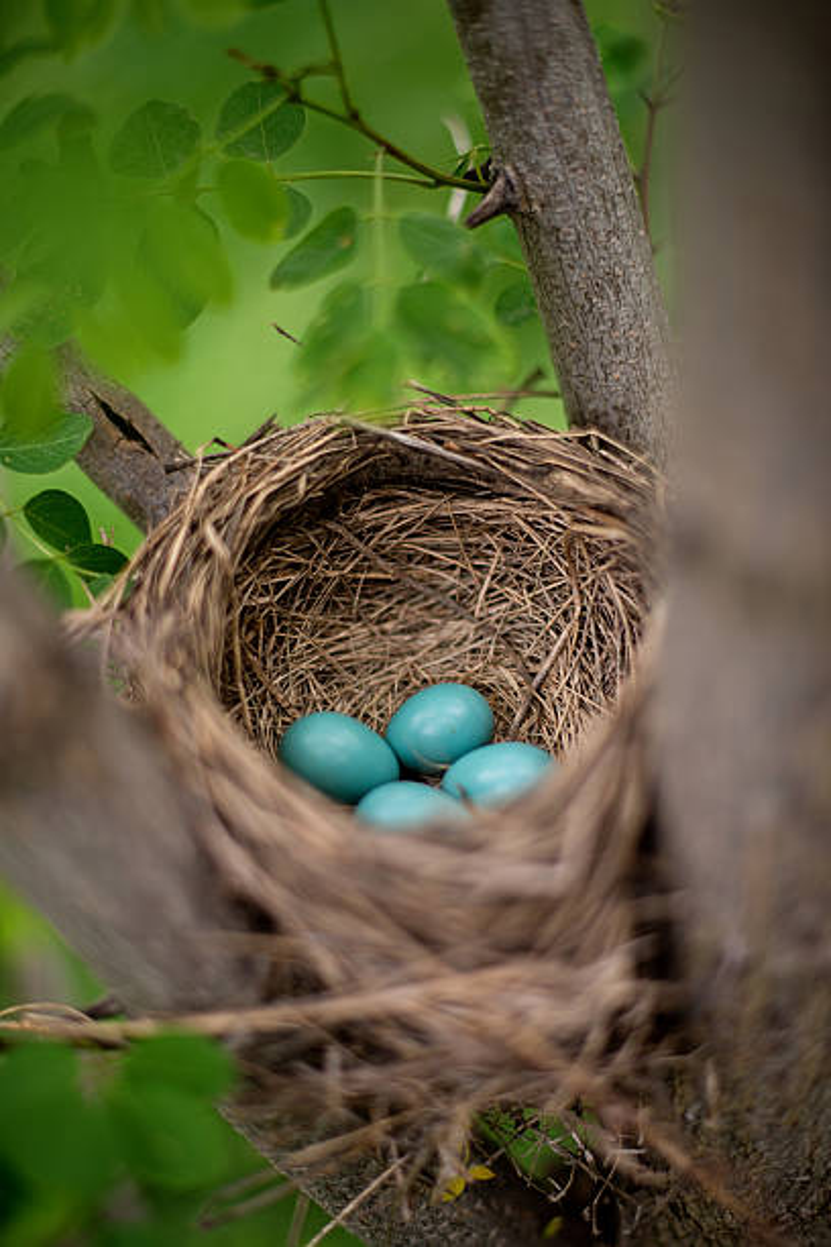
width across the blue egg at pixel (339, 754) (cm) ... 2
the blue egg at pixel (339, 754) len (cm) ... 3
the clutch of blue eggs at pixel (414, 752) depth estimate (cm) ... 35
the clutch of blue eggs at pixel (414, 752) longest dimension (cm) ... 7
